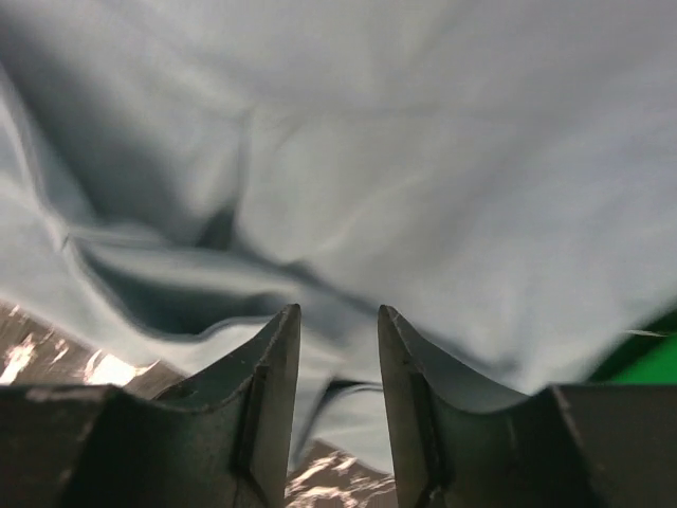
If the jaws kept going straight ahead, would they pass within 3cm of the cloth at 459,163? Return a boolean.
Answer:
False
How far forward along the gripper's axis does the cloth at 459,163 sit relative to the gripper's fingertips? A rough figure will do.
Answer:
Roughly 5cm.
